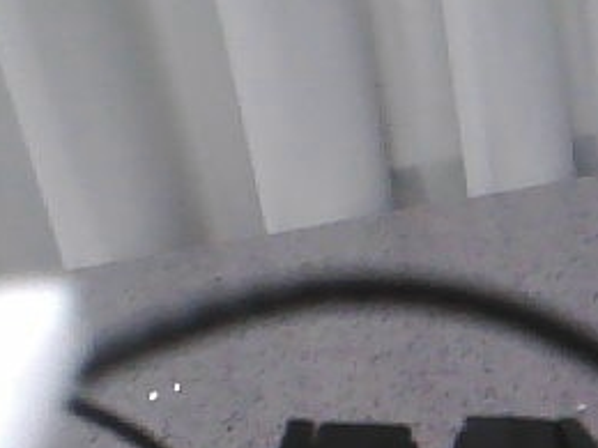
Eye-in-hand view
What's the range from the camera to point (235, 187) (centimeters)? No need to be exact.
Its depth is about 76 centimeters.
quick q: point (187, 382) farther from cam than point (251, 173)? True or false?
False
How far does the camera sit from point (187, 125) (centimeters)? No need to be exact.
Looks like 77 centimeters.
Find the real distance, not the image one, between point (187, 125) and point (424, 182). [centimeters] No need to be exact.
About 16 centimeters.
